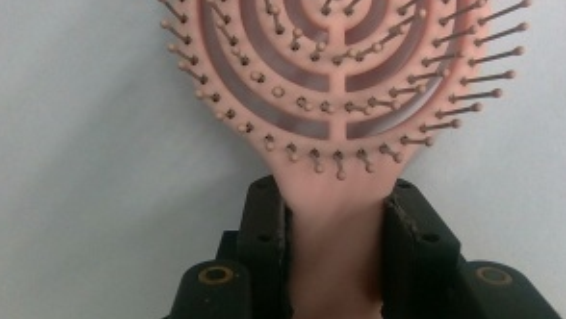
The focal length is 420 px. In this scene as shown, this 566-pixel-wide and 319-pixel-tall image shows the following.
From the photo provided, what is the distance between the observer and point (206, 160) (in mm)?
112

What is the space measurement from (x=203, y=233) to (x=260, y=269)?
0.144ft

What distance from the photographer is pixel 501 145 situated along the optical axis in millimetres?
110

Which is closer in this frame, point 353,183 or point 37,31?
point 353,183

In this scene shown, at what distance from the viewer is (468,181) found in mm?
111

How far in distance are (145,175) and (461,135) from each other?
3.33 inches

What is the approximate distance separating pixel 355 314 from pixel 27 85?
0.10 m

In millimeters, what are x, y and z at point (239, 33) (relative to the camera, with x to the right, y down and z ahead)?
(-8, -24, 80)

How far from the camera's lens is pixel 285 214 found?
0.295 feet

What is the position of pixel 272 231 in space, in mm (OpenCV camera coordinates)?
(-2, 14, 77)

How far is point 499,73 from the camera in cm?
10.8

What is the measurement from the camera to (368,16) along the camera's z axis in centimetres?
8.0

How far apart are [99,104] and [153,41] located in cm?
2.2

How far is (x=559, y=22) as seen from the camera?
10.6 cm

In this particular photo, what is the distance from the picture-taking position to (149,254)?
11.5 cm

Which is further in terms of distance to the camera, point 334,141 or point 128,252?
point 128,252

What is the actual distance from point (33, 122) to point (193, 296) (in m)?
0.08

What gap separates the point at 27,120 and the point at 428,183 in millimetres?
108

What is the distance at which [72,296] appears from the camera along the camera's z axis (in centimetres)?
11.7

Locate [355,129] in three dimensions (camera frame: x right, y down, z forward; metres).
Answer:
(0.014, -0.006, 0.084)

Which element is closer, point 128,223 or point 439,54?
point 439,54
